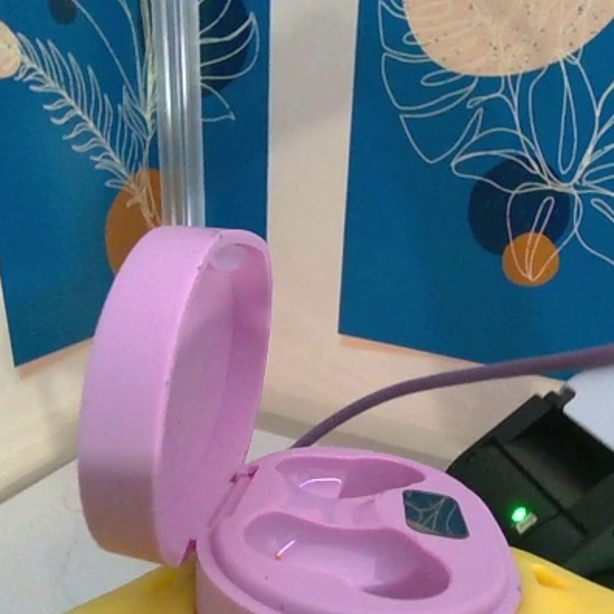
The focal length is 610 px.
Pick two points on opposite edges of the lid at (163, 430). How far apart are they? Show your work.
Physical size: about 4.2 cm
Edge pixels: (139, 556), (204, 228)
Apparent size = sqrt((204 - 139)^2 + (556 - 228)^2) = 334 px
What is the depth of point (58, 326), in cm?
69.6
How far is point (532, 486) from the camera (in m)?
0.202
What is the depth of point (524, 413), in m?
0.225
